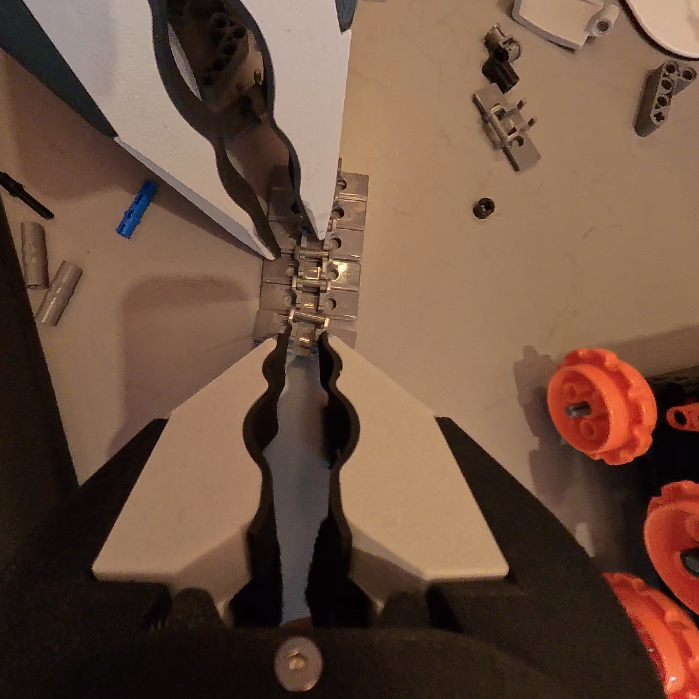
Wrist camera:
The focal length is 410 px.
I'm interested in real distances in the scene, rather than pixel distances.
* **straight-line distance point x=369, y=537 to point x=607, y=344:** 16.0 centimetres
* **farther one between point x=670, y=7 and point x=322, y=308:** point x=670, y=7
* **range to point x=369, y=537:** 6.7 centimetres
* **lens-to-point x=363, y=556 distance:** 6.8 centimetres
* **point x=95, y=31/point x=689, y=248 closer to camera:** point x=95, y=31
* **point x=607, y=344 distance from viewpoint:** 18.6 centimetres
